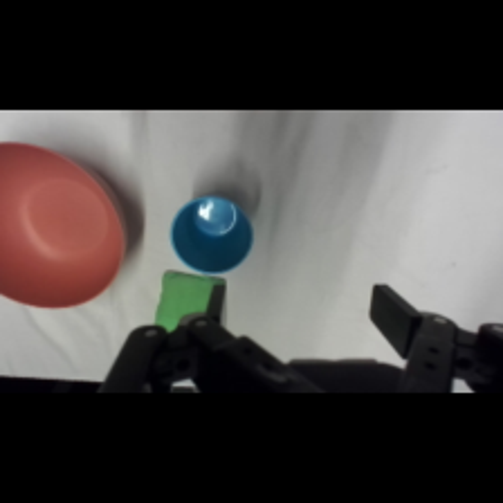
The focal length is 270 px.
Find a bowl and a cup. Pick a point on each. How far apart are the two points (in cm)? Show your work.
Bowl: at (57, 239), depth ≈ 32.8 cm
Cup: at (212, 234), depth ≈ 34.1 cm
Gap in the image plane ≈ 18.5 cm
Depth gap = 34.1 − 32.8 = 1.3 cm
Distance = √(gap in the image plane² + depth gap²) = √(18.5² + 1.3²) = 18.5 cm
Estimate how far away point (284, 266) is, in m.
0.366
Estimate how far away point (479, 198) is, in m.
0.349
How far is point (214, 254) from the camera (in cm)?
31.8
